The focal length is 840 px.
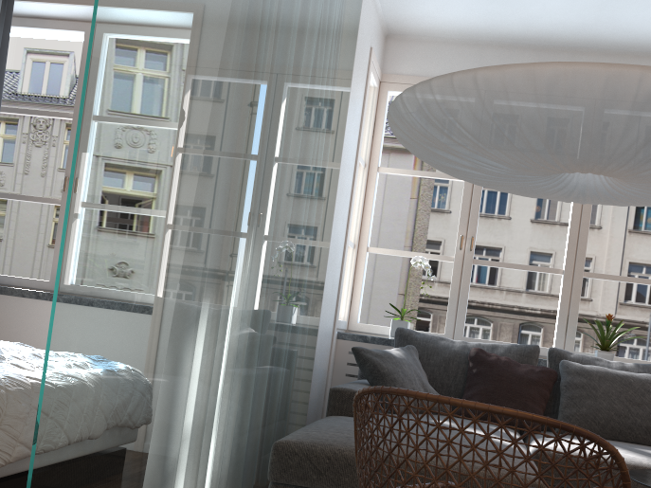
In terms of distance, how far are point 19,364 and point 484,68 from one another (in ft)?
6.32

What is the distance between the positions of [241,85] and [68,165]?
271cm

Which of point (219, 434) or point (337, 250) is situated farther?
point (337, 250)

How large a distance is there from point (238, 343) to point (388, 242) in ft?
199

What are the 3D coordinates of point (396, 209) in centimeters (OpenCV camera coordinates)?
(536, -254, 6347)

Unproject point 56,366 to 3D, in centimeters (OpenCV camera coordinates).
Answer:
(-57, 26, 175)

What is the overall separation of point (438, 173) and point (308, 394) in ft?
5.98

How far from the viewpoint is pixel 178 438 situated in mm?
2528

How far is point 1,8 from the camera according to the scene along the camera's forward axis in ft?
16.2

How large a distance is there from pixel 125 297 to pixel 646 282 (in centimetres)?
397

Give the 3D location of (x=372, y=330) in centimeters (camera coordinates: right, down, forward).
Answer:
(31, 56, 542)

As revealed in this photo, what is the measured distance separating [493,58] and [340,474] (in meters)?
3.46

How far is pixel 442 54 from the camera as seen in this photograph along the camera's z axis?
557 cm

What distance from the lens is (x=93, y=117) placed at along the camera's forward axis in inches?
71.4

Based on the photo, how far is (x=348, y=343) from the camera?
16.8 ft

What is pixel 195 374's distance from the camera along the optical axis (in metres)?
2.62

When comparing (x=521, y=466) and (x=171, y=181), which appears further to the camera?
(x=521, y=466)

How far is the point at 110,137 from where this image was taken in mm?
1899

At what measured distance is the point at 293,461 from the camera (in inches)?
114

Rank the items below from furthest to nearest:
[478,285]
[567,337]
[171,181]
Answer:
1. [478,285]
2. [567,337]
3. [171,181]

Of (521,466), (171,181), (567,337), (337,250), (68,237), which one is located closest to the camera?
(68,237)

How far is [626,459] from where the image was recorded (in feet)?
12.1

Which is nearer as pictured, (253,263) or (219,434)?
(219,434)
